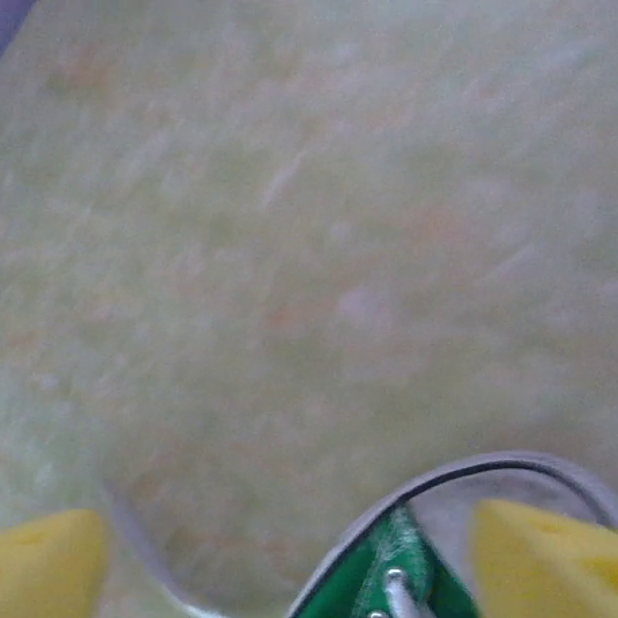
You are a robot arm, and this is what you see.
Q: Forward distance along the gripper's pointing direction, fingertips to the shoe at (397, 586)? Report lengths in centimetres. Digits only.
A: 6.2
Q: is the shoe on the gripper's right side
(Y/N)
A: Y.
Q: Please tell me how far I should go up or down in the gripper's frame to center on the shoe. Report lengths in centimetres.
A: down by 9.2
